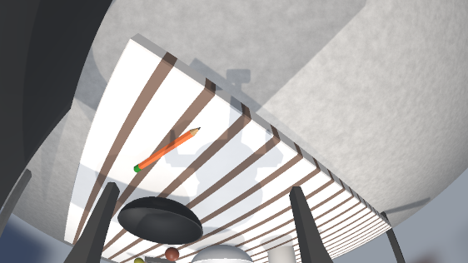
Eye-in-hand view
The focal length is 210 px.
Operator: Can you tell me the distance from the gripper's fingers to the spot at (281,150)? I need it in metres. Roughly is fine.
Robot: About 0.21 metres
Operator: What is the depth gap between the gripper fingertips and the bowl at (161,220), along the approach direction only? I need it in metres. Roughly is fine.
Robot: About 0.13 metres
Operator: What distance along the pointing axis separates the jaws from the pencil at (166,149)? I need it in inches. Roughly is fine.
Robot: About 5 inches
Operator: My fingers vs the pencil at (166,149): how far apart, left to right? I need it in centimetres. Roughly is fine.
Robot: 6 centimetres left
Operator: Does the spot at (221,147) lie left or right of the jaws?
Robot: Right
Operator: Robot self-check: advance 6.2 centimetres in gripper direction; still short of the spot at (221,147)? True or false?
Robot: True
